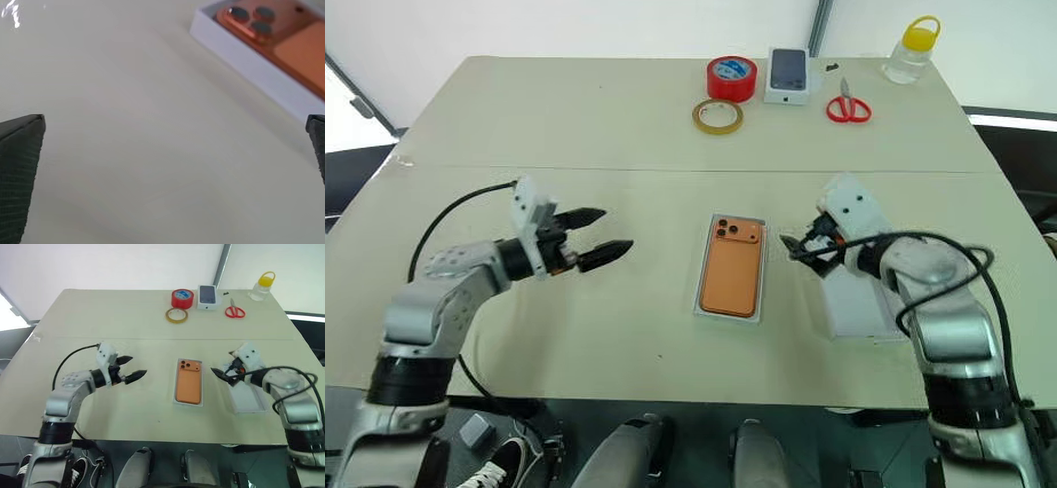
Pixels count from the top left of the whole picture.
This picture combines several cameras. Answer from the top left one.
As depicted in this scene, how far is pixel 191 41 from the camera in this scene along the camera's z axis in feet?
0.842

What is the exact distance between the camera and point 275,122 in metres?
0.219

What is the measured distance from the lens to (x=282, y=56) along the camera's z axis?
0.230m

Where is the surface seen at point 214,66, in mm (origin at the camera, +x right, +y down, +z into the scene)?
(34, -37, 243)

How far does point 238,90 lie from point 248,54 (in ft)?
0.079

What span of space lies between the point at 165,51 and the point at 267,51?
0.065 metres

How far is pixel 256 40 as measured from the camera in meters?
0.235

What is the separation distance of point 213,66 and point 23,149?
17.7cm

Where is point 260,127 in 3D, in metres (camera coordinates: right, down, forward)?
(0.056, 0.003, 0.214)

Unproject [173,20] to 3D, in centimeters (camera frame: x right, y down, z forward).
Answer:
(0.8, -7.5, 26.9)

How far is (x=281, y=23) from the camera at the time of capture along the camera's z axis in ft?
0.824

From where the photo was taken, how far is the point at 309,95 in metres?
0.215

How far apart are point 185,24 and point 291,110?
98 mm

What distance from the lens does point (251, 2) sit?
261 millimetres

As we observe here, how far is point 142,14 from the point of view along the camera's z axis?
0.873 ft

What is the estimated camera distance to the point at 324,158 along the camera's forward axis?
9.7 cm
